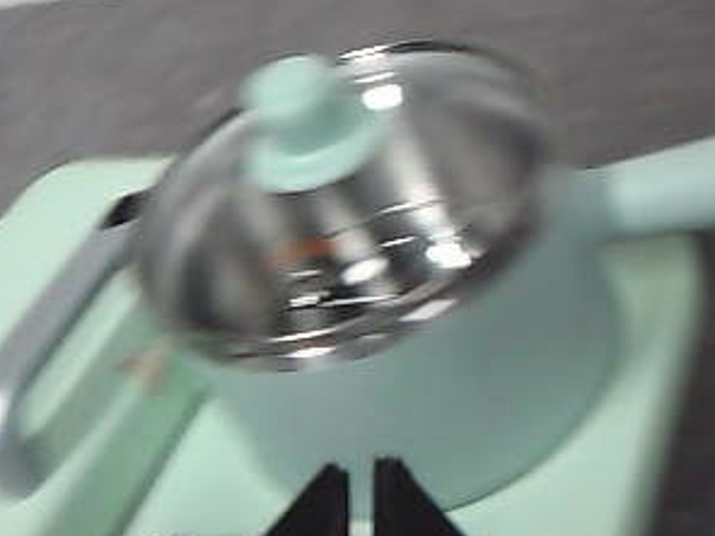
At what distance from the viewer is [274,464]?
379 mm

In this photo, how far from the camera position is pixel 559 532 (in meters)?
0.344

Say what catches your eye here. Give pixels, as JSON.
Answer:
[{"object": "steamer", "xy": [385, 278]}]

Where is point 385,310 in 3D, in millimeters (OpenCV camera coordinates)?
(8, 12, 313)

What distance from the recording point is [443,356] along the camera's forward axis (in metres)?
0.322

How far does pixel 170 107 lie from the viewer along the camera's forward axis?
0.782 m

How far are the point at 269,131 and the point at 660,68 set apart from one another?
32.5cm

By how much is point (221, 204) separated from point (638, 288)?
0.159 metres

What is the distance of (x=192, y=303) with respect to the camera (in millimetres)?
372

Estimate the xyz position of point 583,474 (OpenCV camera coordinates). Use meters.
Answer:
(0.073, 0.067, 0.356)

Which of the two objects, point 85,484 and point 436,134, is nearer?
point 436,134

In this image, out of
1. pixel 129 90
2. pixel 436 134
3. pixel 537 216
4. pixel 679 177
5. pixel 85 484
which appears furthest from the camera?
pixel 129 90

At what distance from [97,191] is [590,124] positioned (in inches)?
10.26

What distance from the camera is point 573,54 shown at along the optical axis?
63.7 cm

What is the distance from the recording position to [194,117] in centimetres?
75.9

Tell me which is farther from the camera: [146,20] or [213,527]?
[146,20]

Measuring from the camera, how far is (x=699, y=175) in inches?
13.59
